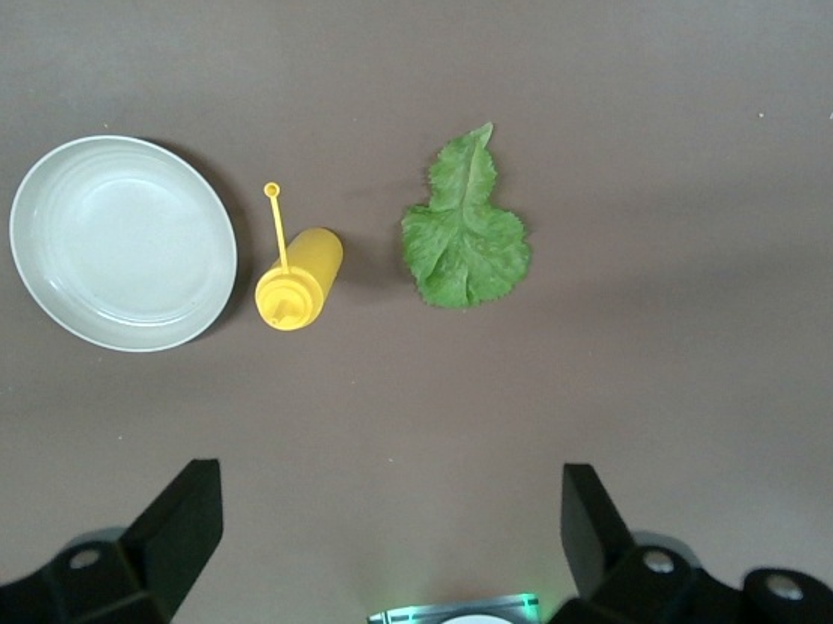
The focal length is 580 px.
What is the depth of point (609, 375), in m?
0.58
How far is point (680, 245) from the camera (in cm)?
54.9
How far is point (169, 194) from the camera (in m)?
0.52
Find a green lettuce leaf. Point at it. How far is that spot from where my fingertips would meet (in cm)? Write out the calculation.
Where the fingertips would meet: at (397, 477), depth ~ 16.4 cm
Green lettuce leaf: at (465, 224), depth ~ 52.2 cm
Ahead = object depth - fingertip depth = 52.2 - 16.4 = 35.8 cm
Right of the fingertips ~ 3.8 cm
Down from the fingertips ~ -9.6 cm
Total distance = sqrt(ahead**2 + right**2 + down**2) = sqrt(35.8**2 + 3.8**2 + (-9.6)**2) = 37.3 cm
